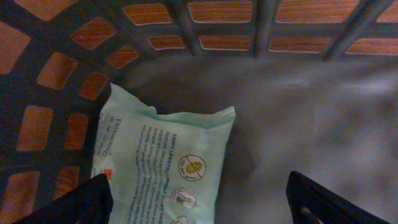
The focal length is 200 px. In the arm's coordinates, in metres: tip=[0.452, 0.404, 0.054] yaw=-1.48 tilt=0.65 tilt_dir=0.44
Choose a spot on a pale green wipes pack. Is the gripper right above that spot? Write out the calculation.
Pale green wipes pack: at (162, 165)
Spot straight below the gripper: (200, 181)
Offset right in the picture ≈ -0.017 m
Offset up in the picture ≈ 0.008 m
Picture right, in the arm's axes = (cos(yaw), sin(yaw)) = (cos(-1.48), sin(-1.48)) = (0.091, -0.996)
Picture up, in the arm's axes = (-sin(yaw), cos(yaw)) = (0.996, 0.091)
Move = offset right * picture right + offset up * picture up = -0.017 * (0.091, -0.996) + 0.008 * (0.996, 0.091) = (0.006, 0.018) m
Target = tip + move = (0.452, 0.404) + (0.006, 0.018) = (0.458, 0.422) m
Distance to move = sqrt(0.006^2 + 0.018^2) = 0.019 m
Lined up (within 0.02 m)? 0.019 < 0.02, so yes
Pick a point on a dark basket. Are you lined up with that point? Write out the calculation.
Dark basket: at (298, 99)
Spot straight below the gripper: (200, 181)
Offset right in the picture ≈ 0.052 m
Offset up in the picture ≈ 0.044 m
Picture right, in the arm's axes = (cos(yaw), sin(yaw)) = (cos(-1.48), sin(-1.48)) = (0.091, -0.996)
Picture up, in the arm's axes = (-sin(yaw), cos(yaw)) = (0.996, 0.091)
Move = offset right * picture right + offset up * picture up = 0.052 * (0.091, -0.996) + 0.044 * (0.996, 0.091) = (0.049, -0.048) m
Target = tip + move = (0.452, 0.404) + (0.049, -0.048) = (0.501, 0.356) m
Distance to move = sqrt(0.049^2 + (-0.048)^2) = 0.069 m
Lined up (within 0.02 m)? 0.069 >= 0.02, so no
